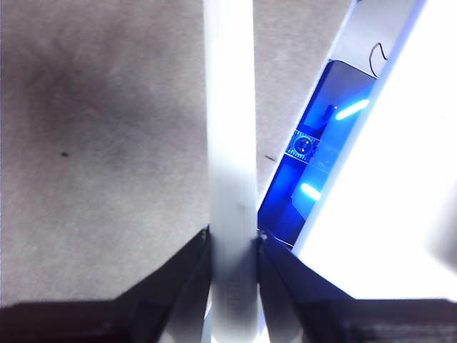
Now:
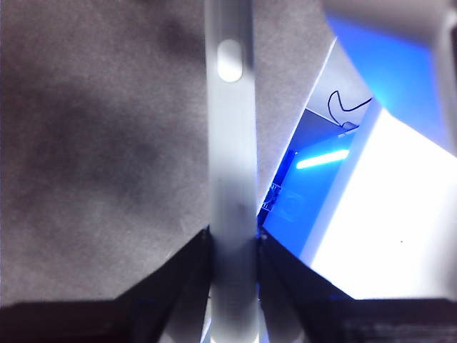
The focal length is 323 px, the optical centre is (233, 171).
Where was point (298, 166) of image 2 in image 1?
[338, 117]
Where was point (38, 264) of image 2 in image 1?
[136, 125]
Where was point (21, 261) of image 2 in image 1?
[122, 122]
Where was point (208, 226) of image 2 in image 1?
on the gripper
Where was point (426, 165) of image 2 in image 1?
out of view
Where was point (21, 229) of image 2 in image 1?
[122, 96]
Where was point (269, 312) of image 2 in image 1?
on the gripper
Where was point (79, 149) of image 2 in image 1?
[165, 31]
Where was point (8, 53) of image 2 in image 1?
out of view
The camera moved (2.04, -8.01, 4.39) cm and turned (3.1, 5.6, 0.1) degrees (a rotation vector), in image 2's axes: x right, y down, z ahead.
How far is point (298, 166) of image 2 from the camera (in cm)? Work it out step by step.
In image 1: (338, 117)
Lens distortion: small
With the camera's turn undone = (338, 117) rotated by (-3.1, -5.6, -0.1) degrees = (303, 136)
Shift in y = 136 - 166 = -30 px
Pixels from centre = 136 - 171 = -35 px
Depth = (focal length × move down - pixels from centre × move ahead) / shift = (323 × (-8.01) - (-35) × 4.39) / (-30) = (-2587.23 - (-153.65)) / (-30) = -2433.58 / (-30) = 81.1 cm
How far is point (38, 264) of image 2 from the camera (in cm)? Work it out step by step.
In image 1: (136, 125)
Lens distortion: small
With the camera's turn undone = (136, 125) rotated by (-3.1, -5.6, -0.1) degrees = (101, 142)
Shift in y = 142 - 264 = -122 px
Pixels from centre = 142 - 171 = -29 px
Depth = (focal length × move down - pixels from centre × move ahead) / shift = (323 × (-8.01) - (-29) × 4.39) / (-122) = (-2587.23 - (-127.31)) / (-122) = -2459.92 / (-122) = 20.2 cm
